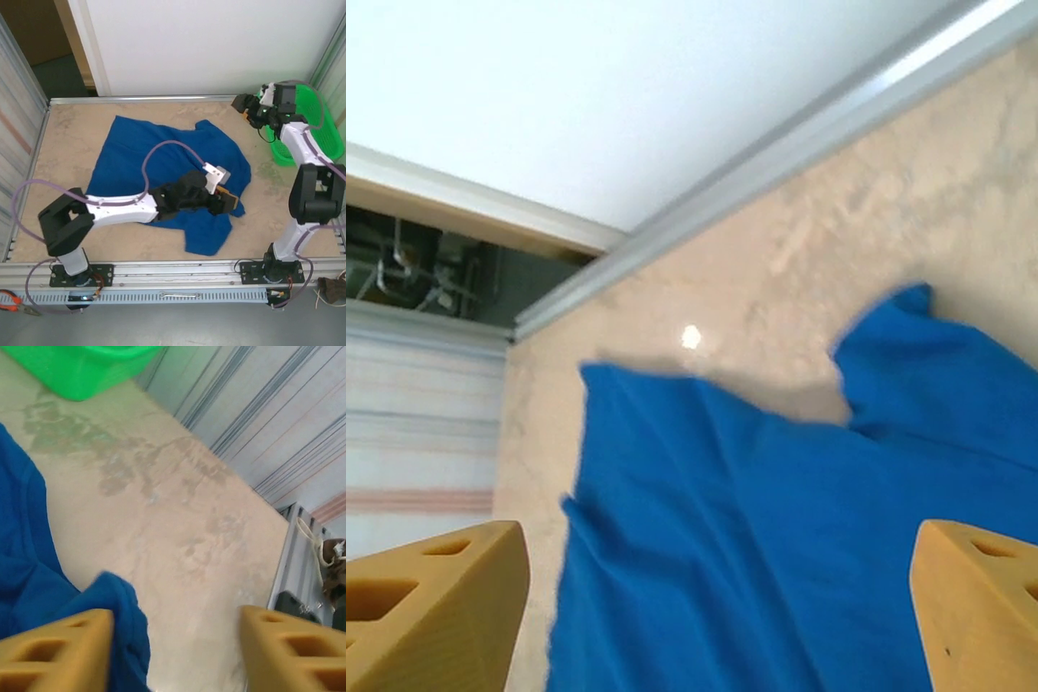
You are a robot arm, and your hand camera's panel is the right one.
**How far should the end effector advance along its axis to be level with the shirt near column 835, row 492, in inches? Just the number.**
7.2

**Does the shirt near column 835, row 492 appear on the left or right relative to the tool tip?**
right

